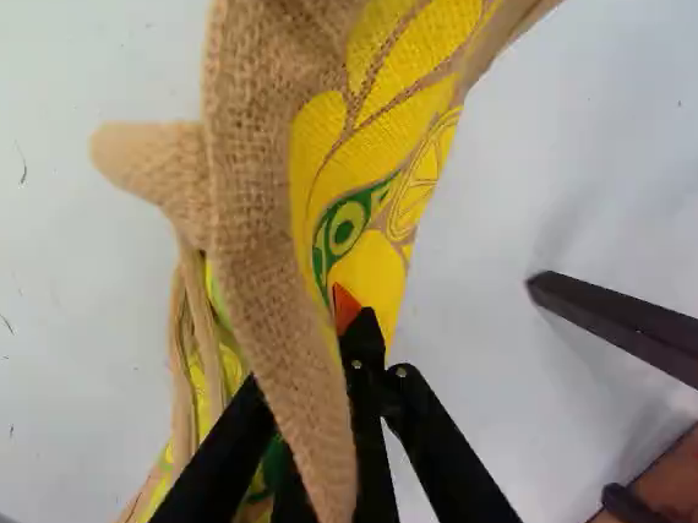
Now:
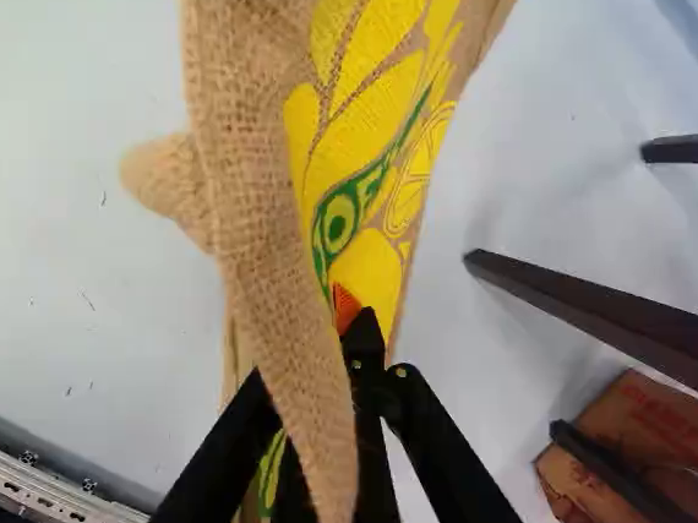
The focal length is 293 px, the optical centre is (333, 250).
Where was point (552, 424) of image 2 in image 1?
[605, 488]
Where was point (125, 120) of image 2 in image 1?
[55, 58]
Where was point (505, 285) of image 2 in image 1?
[603, 330]
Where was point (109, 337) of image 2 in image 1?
[32, 370]
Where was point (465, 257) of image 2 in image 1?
[530, 281]
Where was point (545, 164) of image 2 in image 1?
[640, 160]
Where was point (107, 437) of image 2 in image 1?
[35, 497]
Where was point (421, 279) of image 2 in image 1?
[467, 308]
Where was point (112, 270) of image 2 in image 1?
[33, 278]
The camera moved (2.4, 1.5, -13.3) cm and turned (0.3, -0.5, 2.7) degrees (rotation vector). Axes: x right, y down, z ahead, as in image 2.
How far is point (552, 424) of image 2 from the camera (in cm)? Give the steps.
In image 1: (605, 488)
Lens distortion: too large to triangulate
Estimated depth ≈ 58.5 cm
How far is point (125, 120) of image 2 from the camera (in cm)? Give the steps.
In image 1: (55, 58)
Lens distortion: too large to triangulate
Estimated depth ≈ 38.9 cm
